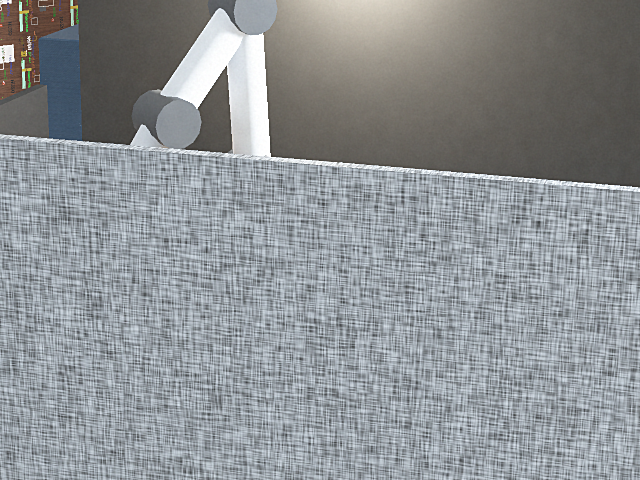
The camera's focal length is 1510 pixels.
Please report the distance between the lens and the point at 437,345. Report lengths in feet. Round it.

About 6 ft.

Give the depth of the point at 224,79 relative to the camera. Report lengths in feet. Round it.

About 10 ft.

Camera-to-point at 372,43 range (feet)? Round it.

About 9 ft.

